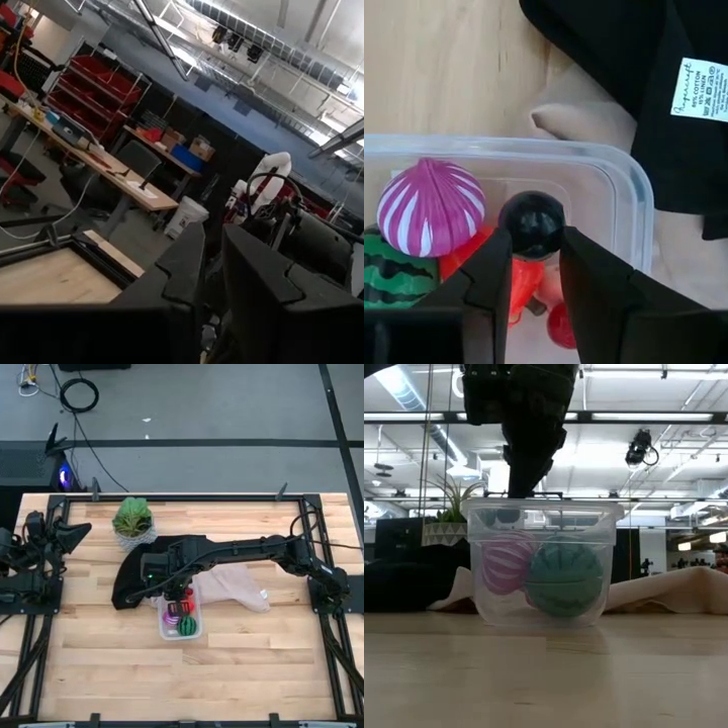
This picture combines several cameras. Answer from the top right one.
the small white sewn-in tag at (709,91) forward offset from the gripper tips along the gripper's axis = 0.05 meters.
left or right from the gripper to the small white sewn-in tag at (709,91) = Right.
